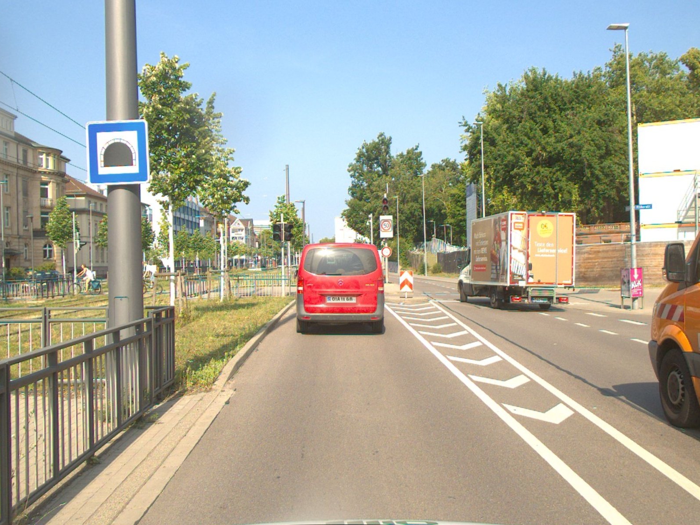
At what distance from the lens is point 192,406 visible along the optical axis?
24.7 ft

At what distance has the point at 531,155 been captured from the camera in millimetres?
54743

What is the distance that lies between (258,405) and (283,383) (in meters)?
1.41

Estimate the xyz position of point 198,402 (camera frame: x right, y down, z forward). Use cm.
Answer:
(-163, 144, 761)

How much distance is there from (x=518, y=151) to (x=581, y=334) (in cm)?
4059

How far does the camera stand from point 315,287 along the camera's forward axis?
14.1m

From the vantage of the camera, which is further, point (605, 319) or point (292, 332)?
point (605, 319)

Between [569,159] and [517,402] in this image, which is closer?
[517,402]

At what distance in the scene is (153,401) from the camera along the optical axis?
7054mm

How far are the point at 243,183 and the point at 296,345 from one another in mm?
13770

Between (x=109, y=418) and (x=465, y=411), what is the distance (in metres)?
3.52

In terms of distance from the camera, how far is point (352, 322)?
1428 cm

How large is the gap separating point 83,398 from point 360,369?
5.52 meters

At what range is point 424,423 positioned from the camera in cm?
677

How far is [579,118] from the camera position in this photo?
5524 centimetres

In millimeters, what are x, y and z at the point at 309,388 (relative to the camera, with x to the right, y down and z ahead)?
(-497, 1458, 8580)

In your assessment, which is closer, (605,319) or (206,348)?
(206,348)

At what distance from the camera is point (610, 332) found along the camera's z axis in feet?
48.7

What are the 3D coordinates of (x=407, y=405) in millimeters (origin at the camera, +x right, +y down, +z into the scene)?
(612, 1448, 7502)

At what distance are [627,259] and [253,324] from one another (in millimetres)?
24676

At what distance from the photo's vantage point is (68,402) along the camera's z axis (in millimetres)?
4808

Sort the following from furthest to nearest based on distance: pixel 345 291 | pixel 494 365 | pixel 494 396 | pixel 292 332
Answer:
pixel 292 332, pixel 345 291, pixel 494 365, pixel 494 396

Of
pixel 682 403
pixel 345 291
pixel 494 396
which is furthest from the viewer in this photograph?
pixel 345 291
